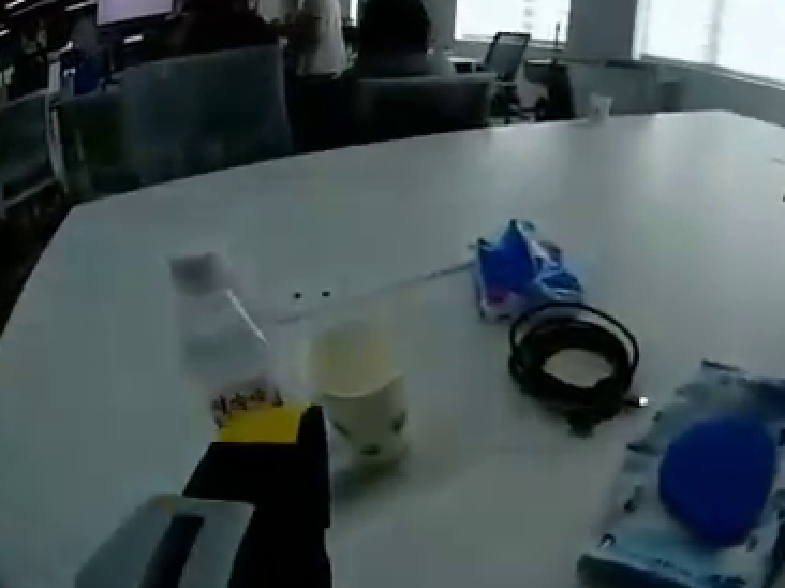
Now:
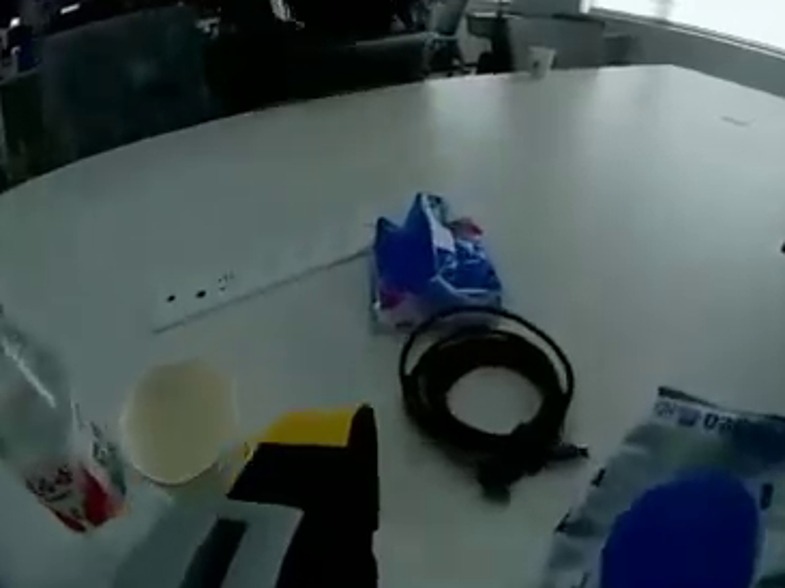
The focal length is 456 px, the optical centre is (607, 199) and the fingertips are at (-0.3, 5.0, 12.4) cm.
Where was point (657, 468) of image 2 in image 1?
[699, 411]
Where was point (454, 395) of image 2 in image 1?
[548, 366]
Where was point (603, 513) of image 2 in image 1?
[660, 439]
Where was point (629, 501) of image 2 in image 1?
[679, 431]
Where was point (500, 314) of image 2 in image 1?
[583, 308]
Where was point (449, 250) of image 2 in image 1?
[544, 259]
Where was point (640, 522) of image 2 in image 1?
[687, 446]
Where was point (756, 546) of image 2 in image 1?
[773, 469]
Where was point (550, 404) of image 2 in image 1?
[620, 372]
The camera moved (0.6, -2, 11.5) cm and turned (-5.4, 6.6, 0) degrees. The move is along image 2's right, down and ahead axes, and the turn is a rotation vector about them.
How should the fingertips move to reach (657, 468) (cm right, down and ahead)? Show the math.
In image 1: (699, 411)
Lens distortion: too large to triangulate
Depth ≈ 23.2 cm
Right of the camera ≈ 2.9 cm
Down from the camera ≈ 15.7 cm
From the fingertips = (right, down, depth) - fingertips = (2.9, 15.7, 23.2) - (-0.3, 5.0, 12.4) = (3.2, 10.7, 10.8) cm
Between the fingers? no
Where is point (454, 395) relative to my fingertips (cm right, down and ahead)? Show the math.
In image 1: (548, 366)
Lens distortion: too large to triangulate
Depth ≈ 27.2 cm
Right of the camera ≈ -10.2 cm
Down from the camera ≈ 13.1 cm
From the fingertips = (right, down, depth) - fingertips = (-10.2, 13.1, 27.2) - (-0.3, 5.0, 12.4) = (-9.9, 8.1, 14.8) cm
Between the fingers? no
